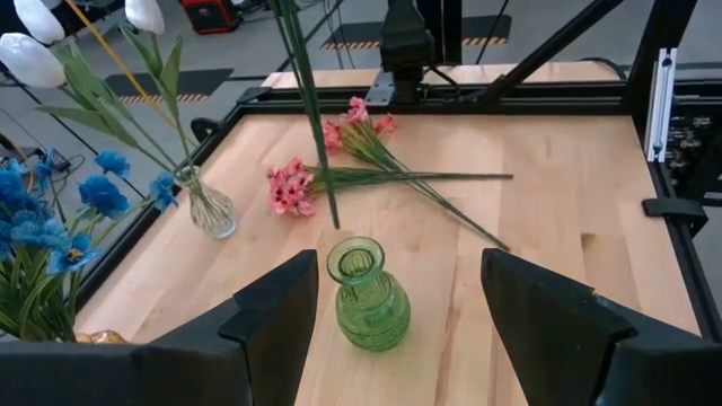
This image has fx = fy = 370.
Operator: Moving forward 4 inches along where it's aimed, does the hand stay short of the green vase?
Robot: Yes.
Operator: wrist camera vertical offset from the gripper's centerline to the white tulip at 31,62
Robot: Target offset 2.5 inches up.
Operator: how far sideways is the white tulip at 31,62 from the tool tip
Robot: Something like 10.8 inches to the left.
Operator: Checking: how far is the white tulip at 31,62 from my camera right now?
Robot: Estimated at 11.3 inches.
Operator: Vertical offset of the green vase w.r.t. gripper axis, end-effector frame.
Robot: Go 5.4 inches down.
